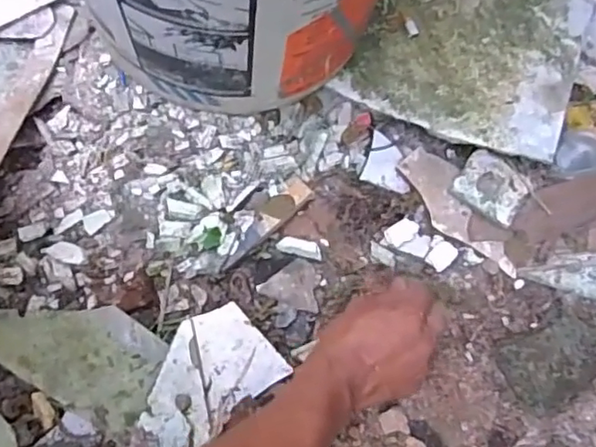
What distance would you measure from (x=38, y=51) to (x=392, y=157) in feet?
1.184

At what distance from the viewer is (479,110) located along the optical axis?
549 mm

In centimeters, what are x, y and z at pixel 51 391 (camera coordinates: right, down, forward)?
(-20.1, 13.7, 48.0)

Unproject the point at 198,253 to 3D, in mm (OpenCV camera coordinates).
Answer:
(-87, 26, 511)

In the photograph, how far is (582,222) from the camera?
1.760 feet

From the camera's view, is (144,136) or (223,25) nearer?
(223,25)

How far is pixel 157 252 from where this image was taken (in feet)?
1.663

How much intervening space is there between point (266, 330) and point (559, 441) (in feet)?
0.855

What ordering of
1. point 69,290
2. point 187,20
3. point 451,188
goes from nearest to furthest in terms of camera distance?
1. point 187,20
2. point 69,290
3. point 451,188

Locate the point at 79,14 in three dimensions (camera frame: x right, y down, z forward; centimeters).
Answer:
(-21.9, -21.0, 58.3)

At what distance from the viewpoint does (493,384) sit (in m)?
0.512

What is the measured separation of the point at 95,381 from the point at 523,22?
518 millimetres

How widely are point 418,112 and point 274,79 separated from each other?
14.9cm

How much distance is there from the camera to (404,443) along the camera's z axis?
1.624 feet

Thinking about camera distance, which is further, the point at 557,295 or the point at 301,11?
the point at 557,295

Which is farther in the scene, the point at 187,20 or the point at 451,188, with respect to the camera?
the point at 451,188

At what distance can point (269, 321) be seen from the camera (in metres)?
0.511

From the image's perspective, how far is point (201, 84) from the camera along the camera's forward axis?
0.479 metres

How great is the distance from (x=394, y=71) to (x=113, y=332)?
13.60 inches

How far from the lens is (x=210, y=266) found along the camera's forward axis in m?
0.510

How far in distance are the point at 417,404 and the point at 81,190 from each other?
13.62 inches

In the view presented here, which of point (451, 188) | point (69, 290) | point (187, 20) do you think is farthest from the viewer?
point (451, 188)

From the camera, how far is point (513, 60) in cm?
57.0
